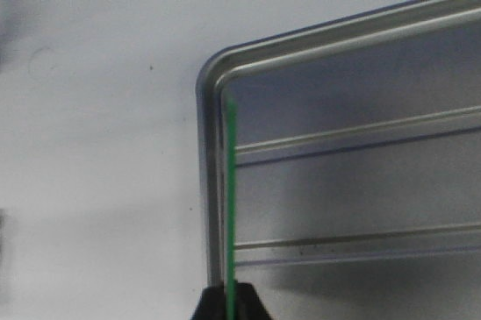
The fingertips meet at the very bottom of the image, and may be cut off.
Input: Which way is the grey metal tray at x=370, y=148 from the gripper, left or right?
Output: right
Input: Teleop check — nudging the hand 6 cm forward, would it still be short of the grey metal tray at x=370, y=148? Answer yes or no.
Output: yes
